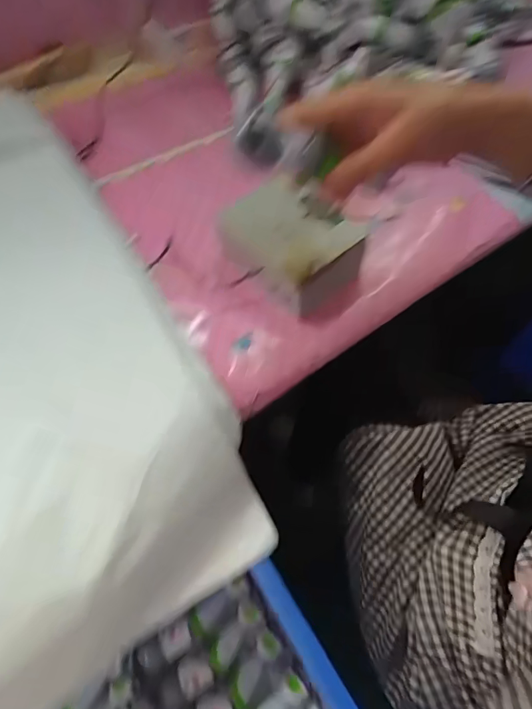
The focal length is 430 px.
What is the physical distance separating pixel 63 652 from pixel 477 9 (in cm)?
87.9

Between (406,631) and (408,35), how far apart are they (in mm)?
713

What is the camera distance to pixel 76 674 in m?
0.320

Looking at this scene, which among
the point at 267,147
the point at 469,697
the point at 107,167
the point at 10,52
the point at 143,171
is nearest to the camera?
the point at 267,147

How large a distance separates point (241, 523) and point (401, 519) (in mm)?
187

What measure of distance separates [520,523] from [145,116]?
2.423 ft

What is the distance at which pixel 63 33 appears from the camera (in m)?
0.652

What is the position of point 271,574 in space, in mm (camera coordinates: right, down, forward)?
(5, 188, 362)

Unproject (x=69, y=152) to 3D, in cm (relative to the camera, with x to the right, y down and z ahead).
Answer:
(-23.8, -24.5, 51.6)

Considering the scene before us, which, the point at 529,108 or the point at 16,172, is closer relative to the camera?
the point at 529,108

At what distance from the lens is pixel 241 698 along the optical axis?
43.4 cm

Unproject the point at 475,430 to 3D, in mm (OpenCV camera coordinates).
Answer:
(258, 94, 525)

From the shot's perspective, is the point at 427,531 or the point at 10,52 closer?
the point at 427,531

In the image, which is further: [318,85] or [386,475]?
[318,85]

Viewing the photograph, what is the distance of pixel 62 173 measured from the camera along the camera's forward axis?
0.458 metres

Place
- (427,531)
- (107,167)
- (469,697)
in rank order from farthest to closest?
(107,167) > (427,531) > (469,697)

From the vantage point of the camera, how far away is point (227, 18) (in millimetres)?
664

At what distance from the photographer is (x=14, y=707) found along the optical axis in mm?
308

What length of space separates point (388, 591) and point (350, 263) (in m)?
0.342

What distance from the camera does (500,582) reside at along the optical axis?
0.357 m

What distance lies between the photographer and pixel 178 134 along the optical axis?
2.314 feet

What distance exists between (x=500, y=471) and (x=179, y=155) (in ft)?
1.705

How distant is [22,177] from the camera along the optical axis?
1.524 ft
